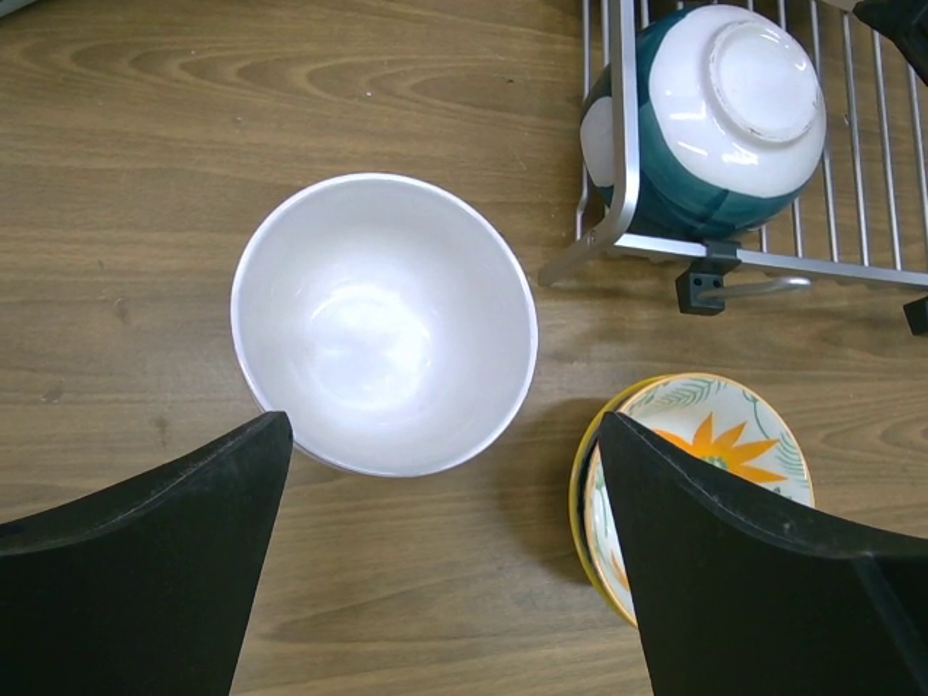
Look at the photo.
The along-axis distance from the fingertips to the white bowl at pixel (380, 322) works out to 10.0 centimetres.
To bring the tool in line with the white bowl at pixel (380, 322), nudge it left.
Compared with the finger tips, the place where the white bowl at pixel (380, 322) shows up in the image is higher.
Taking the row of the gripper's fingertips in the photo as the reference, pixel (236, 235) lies above it.
